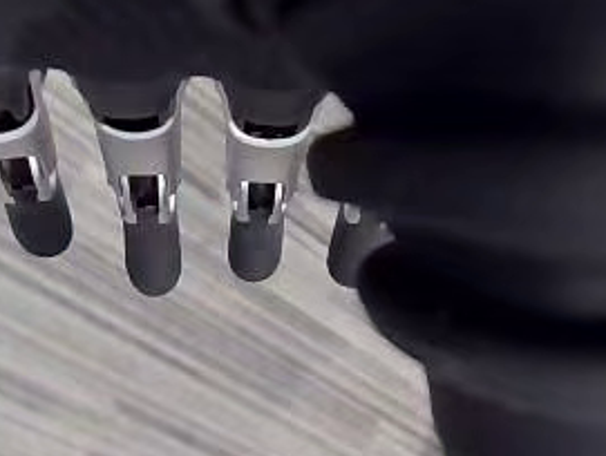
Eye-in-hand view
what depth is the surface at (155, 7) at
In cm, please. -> about 7.5 cm
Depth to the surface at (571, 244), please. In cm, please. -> about 4.9 cm
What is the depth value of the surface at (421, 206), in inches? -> about 2.2 in
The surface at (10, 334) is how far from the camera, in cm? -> about 54.8 cm
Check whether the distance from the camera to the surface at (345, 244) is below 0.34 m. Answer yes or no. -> yes
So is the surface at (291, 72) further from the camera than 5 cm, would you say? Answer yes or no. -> yes
